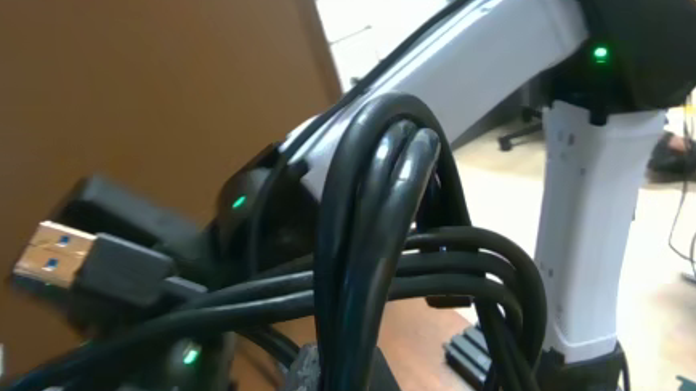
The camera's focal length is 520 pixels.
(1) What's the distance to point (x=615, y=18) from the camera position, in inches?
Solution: ~11.0 in
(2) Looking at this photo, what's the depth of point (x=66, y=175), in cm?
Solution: ~73.4 cm
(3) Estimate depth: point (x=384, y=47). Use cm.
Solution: ~270.4 cm
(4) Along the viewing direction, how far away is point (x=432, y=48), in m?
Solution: ~0.286 m
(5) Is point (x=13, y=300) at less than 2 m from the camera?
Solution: yes
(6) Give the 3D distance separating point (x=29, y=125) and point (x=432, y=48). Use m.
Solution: ~0.626 m
